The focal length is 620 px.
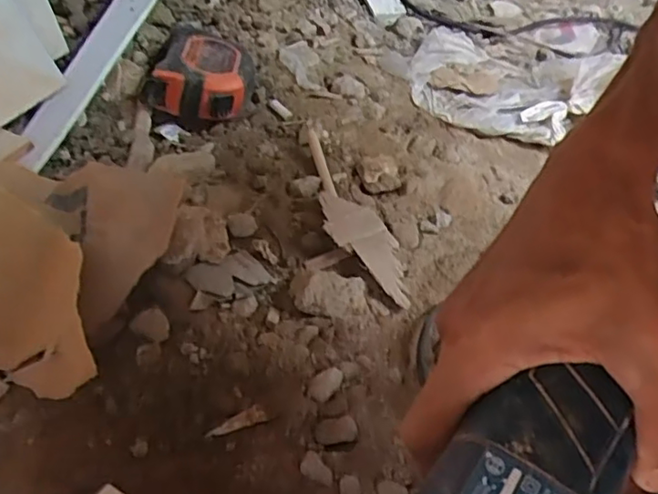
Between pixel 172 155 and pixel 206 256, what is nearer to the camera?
pixel 206 256

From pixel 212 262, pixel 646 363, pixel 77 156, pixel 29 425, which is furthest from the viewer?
pixel 77 156

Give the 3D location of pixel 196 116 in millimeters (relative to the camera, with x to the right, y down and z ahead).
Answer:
(-116, -114, 536)

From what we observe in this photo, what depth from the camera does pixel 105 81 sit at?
0.557 meters

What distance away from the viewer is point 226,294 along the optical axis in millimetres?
434

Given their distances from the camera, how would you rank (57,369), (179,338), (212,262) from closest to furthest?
(57,369) < (179,338) < (212,262)

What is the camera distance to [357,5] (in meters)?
0.743

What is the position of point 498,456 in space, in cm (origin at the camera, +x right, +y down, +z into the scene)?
(6.1, 7.5, 22.0)

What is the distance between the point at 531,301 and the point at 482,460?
0.062 meters

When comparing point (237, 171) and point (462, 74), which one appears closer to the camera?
point (237, 171)

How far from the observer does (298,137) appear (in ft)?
1.871

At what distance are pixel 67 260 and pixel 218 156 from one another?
198 millimetres

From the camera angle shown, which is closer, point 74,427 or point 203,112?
point 74,427

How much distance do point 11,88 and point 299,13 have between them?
0.340m

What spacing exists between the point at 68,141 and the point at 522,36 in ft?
1.785

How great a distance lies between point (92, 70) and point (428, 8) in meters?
0.423

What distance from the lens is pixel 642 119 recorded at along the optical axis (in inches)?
9.83

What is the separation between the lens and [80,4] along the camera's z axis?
0.627m

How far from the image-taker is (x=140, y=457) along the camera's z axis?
0.367 metres

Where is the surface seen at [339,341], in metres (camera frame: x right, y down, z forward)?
(0.007, 0.066, 0.432)

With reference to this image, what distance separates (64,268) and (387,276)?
233 millimetres

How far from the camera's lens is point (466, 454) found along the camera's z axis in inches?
8.92

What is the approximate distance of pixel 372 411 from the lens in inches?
16.07
